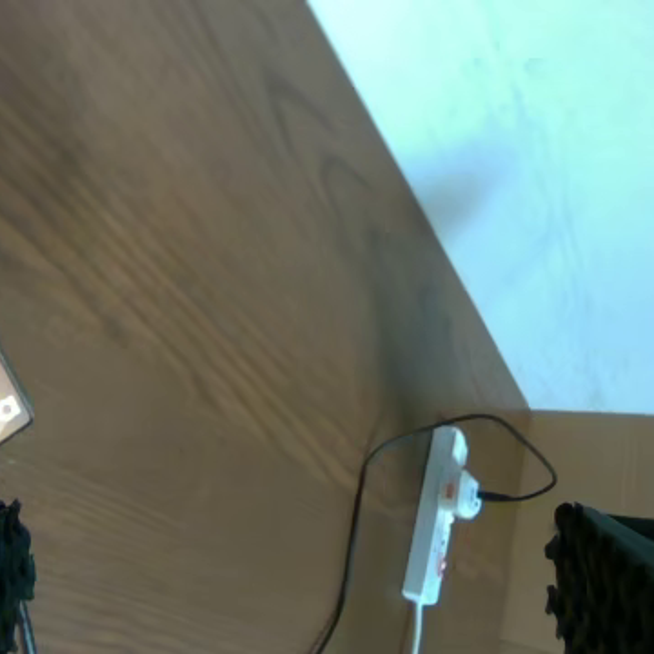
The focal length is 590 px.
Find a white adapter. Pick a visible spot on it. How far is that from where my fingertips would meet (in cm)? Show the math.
Where the fingertips would meet: at (295, 537), depth: about 9.5 cm
White adapter: at (447, 502), depth: about 67.6 cm
Ahead = object depth - fingertip depth = 67.6 - 9.5 = 58.1 cm
Right of the fingertips: about 16.9 cm
Down from the fingertips: about 16.6 cm
Straight-line distance = sqrt(ahead^2 + right^2 + down^2) = sqrt(58.1^2 + 16.9^2 + 16.6^2) = 62.7 cm
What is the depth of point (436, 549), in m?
0.68
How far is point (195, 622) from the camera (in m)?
0.40
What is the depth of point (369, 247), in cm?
60.2
